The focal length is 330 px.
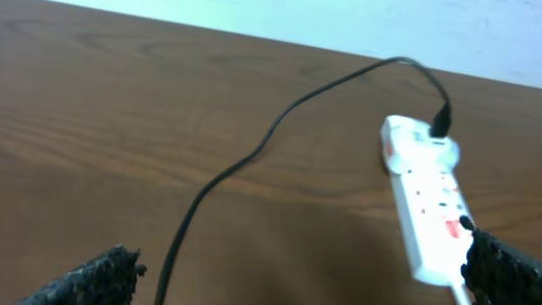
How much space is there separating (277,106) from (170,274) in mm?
248

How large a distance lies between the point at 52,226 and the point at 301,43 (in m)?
0.45

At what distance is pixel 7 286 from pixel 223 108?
263 mm

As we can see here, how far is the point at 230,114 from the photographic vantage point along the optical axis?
41.2 centimetres

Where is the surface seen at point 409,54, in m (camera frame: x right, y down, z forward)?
(0.242, -0.171, 0.568)

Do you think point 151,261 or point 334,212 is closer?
point 151,261

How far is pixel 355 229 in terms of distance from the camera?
0.30 metres

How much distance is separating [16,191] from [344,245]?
29.2cm

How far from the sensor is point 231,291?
254 millimetres

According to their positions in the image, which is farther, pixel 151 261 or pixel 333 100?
pixel 333 100

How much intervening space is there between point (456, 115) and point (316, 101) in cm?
20.7

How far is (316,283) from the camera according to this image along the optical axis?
263 mm

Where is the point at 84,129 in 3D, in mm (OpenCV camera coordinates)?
(-200, -24, 369)

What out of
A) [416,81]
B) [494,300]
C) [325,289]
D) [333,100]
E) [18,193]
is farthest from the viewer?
[416,81]

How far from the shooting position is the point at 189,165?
1.127 feet

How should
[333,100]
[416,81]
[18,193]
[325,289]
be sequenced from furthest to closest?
[416,81] > [333,100] > [18,193] > [325,289]

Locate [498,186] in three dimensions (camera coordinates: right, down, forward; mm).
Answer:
(262, 39, 366)

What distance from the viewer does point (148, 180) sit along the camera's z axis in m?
0.33

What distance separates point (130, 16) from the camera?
0.58 meters

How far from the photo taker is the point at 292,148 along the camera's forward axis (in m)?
0.38

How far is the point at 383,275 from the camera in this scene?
0.27 metres

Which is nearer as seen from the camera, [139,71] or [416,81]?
[139,71]

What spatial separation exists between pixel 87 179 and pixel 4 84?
0.662 feet
